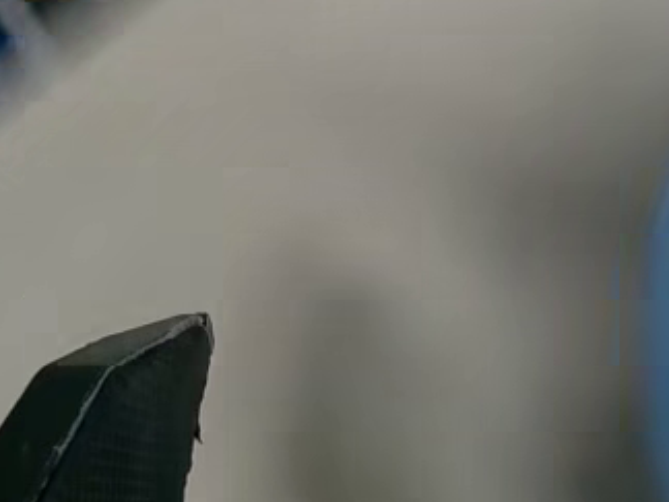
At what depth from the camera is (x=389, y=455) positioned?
12.9cm

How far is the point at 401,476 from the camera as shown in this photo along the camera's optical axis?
126 millimetres

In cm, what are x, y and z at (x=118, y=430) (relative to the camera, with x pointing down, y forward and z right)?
(1.7, 7.7, -2.0)

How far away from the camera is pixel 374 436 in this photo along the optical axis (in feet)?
0.43

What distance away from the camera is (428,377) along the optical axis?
0.14 metres

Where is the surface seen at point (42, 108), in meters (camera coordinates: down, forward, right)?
(-0.033, 0.196, -0.067)

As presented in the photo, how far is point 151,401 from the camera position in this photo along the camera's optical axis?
85mm

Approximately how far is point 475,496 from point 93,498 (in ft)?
0.22

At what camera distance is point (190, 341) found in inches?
3.83

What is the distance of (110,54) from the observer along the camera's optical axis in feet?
0.66

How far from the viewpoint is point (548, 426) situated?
125 millimetres

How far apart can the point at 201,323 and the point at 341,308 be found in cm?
4.8

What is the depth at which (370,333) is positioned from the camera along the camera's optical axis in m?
0.14

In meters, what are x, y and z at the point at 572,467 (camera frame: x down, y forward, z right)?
(0.033, 0.120, 0.036)
